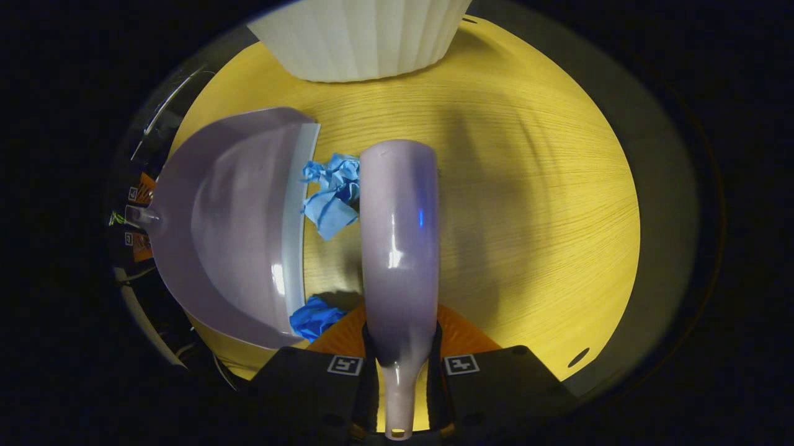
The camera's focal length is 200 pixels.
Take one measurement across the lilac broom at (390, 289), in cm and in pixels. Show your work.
True size ≈ 3.8 cm
Edge pixels: (363, 290), (437, 289)
Apparent size = √((437 - 363)² + (290 - 289)²) = 74 px
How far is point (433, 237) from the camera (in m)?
0.09
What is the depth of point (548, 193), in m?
0.15
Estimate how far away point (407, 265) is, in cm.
8.8
